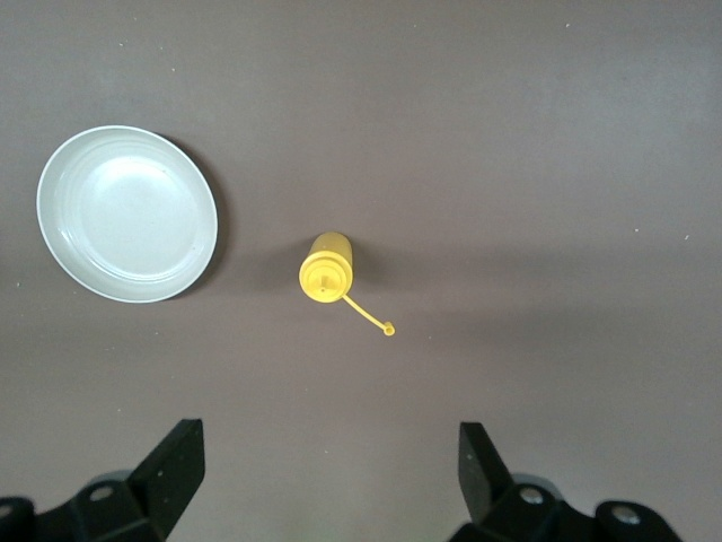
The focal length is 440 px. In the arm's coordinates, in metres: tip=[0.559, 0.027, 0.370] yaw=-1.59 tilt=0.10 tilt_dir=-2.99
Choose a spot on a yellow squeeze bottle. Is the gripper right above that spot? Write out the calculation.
Yellow squeeze bottle: pixel (327, 268)
Spot straight below the gripper: (344, 286)
Offset right in the image ≈ -0.014 m
Offset up in the image ≈ 0.019 m
Image right, in the arm's axes = (cos(yaw), sin(yaw)) = (cos(-1.59), sin(-1.59)) = (-0.019, -1.000)
Image up, in the arm's axes = (-sin(yaw), cos(yaw)) = (1.000, -0.019)
Move = offset right * image right + offset up * image up = -0.014 * (-0.019, -1.000) + 0.019 * (1.000, -0.019) = (0.019, 0.014) m
Goal = tip + move = (0.559, 0.027) + (0.019, 0.014) = (0.578, 0.041) m
Distance to move = sqrt(0.019^2 + 0.014^2) = 0.024 m
Lined up (within 0.02 m)? 0.024 >= 0.02, so no
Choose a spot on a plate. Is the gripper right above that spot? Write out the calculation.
Plate: pixel (129, 219)
Spot straight below the gripper: (344, 286)
Offset right in the image ≈ -0.252 m
Offset up in the image ≈ 0.050 m
Image right, in the arm's axes = (cos(yaw), sin(yaw)) = (cos(-1.59), sin(-1.59)) = (-0.019, -1.000)
Image up, in the arm's axes = (-sin(yaw), cos(yaw)) = (1.000, -0.019)
Move = offset right * image right + offset up * image up = -0.252 * (-0.019, -1.000) + 0.050 * (1.000, -0.019) = (0.055, 0.251) m
Goal = tip + move = (0.559, 0.027) + (0.055, 0.251) = (0.614, 0.278) m
Distance to move = sqrt(0.055^2 + 0.251^2) = 0.257 m
Lined up (within 0.02 m)? 0.257 >= 0.02, so no
